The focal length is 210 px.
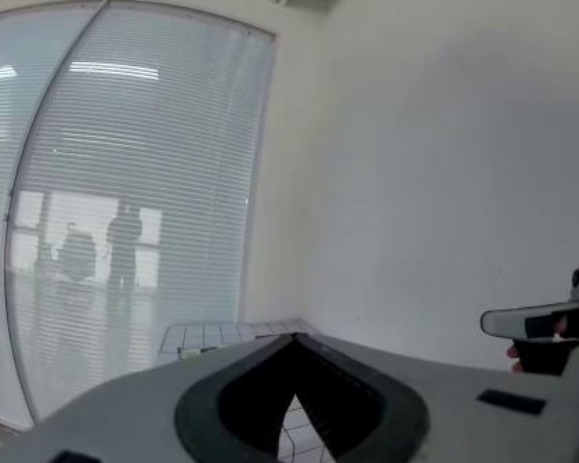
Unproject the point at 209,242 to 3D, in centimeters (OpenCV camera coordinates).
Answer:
(-32.9, 4.5, 82.0)

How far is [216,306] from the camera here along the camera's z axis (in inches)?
32.05

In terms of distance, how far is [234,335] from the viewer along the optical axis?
719 millimetres

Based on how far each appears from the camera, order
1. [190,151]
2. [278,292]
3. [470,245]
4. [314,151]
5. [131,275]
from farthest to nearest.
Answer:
[314,151] → [278,292] → [190,151] → [131,275] → [470,245]

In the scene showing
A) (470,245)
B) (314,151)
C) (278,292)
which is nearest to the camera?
(470,245)

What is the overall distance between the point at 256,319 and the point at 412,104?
99.5 cm

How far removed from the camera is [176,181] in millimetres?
769

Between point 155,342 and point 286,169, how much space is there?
95.1 cm

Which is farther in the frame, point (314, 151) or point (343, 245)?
point (314, 151)

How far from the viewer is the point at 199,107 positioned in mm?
810

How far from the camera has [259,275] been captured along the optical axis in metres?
0.886

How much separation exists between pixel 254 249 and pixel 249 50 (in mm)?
1071

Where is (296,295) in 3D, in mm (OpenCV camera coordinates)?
(33, 302, 959)

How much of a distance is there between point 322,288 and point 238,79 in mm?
1068

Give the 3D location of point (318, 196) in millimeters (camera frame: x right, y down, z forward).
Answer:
(134, -160, 949)

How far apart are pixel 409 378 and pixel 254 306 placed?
2.874ft

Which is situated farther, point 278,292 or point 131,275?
point 278,292

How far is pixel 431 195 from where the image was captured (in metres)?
0.467

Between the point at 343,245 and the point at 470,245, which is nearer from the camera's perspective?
the point at 470,245

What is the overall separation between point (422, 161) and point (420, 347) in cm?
48.7

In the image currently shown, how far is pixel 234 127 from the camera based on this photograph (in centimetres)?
87.8

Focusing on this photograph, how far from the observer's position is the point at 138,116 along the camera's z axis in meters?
0.695

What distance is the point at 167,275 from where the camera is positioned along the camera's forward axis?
74.0 cm
